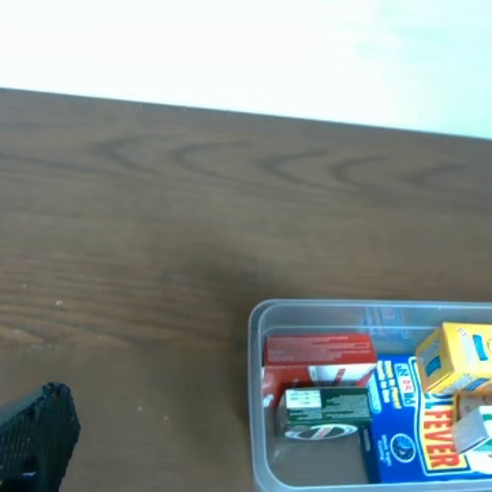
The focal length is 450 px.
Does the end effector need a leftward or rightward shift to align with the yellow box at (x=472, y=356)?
right
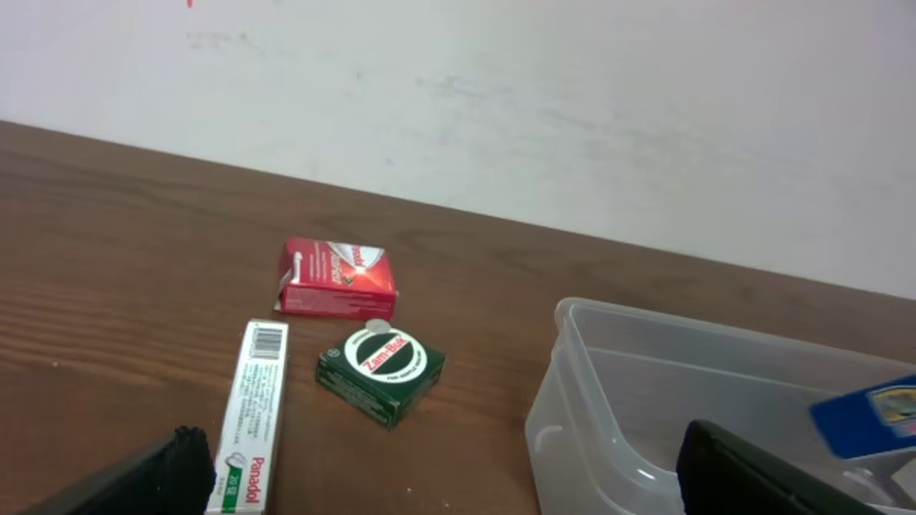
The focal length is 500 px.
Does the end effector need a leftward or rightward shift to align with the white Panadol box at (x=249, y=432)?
left
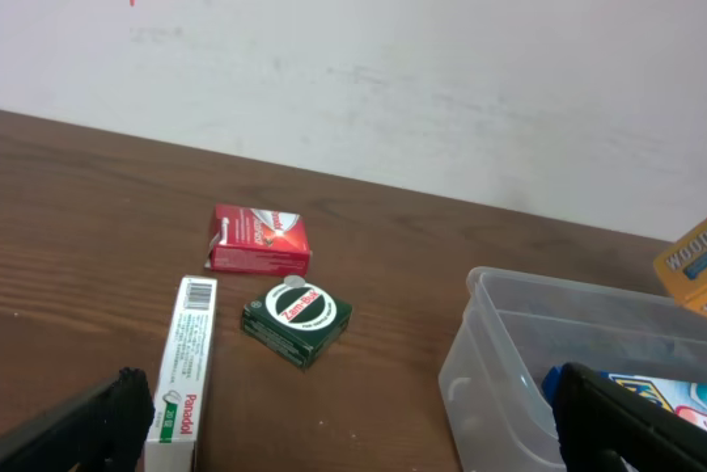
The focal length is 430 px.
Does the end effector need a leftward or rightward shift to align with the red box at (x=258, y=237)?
left
